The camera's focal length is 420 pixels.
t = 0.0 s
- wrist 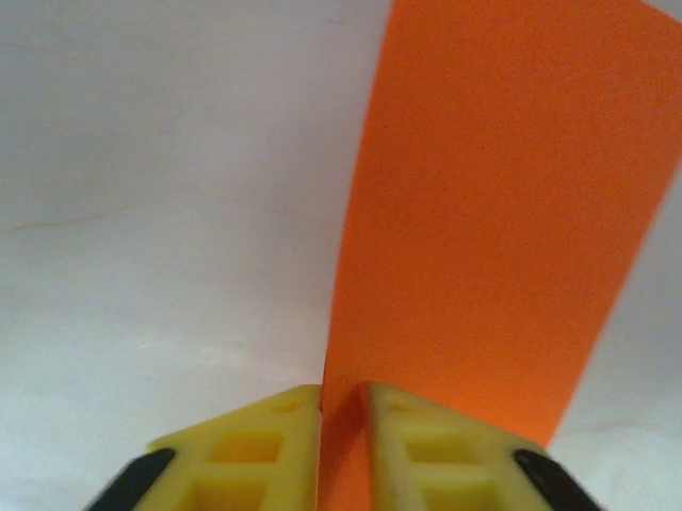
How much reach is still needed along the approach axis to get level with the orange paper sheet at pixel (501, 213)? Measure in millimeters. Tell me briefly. Approximately 44 mm.
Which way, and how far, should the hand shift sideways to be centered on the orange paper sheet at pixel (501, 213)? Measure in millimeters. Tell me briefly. Probably 45 mm right.
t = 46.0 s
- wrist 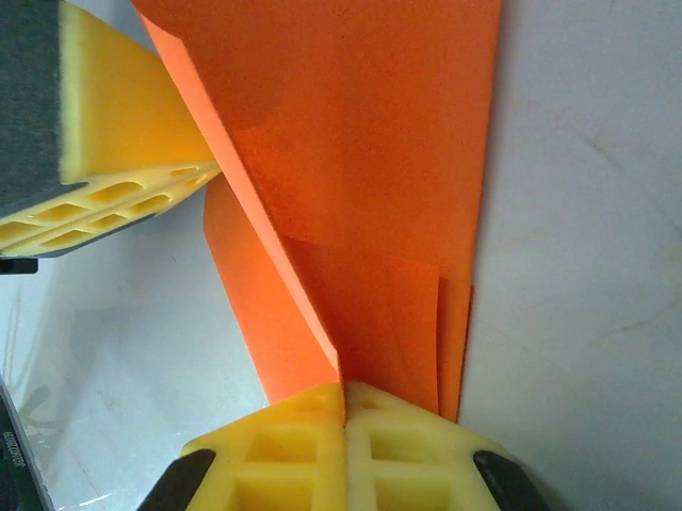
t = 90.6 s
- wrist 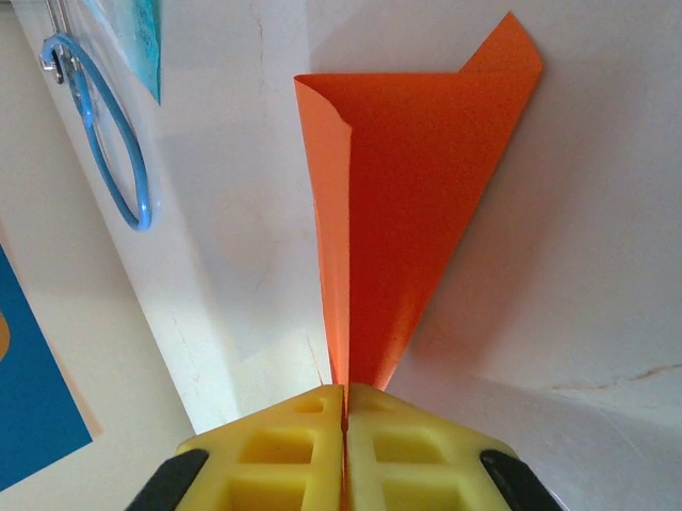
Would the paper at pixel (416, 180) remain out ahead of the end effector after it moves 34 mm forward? No
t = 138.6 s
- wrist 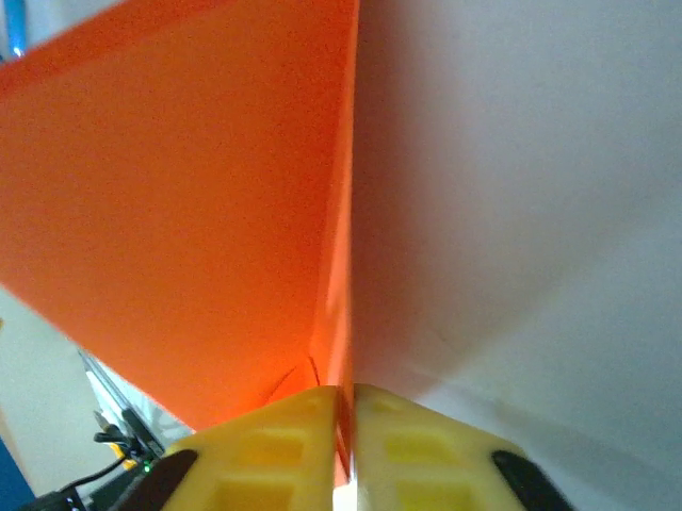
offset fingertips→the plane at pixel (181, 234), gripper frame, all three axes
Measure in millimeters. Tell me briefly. 33 mm left, 38 mm up and 8 mm forward to reach the plane at pixel (181, 234).
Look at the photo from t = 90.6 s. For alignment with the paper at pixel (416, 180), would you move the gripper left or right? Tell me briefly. It's right for the paper at pixel (416, 180).
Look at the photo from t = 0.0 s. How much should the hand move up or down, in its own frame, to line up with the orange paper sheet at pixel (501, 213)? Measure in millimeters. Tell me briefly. Looks like 29 mm up.
